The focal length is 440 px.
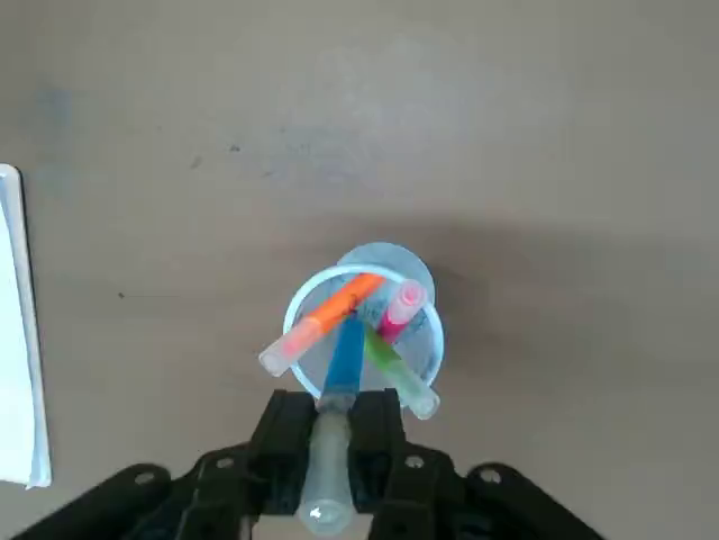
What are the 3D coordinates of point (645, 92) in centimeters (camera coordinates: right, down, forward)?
(18.0, -11.6, 27.4)

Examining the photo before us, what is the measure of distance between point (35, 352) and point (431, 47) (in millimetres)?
418

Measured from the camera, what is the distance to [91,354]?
38.2cm

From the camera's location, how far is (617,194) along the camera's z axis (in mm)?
290

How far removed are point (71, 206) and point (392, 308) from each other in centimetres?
28.8

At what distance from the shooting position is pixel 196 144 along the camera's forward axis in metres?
0.324

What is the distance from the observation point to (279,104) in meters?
0.309

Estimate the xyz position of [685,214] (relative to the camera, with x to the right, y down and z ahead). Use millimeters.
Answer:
(215, -40, 287)

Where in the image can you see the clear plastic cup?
(424, 339)

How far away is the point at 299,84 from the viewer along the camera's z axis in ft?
0.996

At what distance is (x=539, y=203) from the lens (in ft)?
0.981

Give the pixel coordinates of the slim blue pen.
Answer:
[345, 357]

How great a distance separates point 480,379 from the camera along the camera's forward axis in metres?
0.335

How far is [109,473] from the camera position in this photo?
410 mm

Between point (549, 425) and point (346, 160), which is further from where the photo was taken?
point (549, 425)

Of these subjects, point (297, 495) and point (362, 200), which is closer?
point (297, 495)

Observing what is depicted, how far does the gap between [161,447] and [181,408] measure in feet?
0.158

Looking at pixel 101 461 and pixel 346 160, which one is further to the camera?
pixel 101 461

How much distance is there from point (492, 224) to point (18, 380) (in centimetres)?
44.0
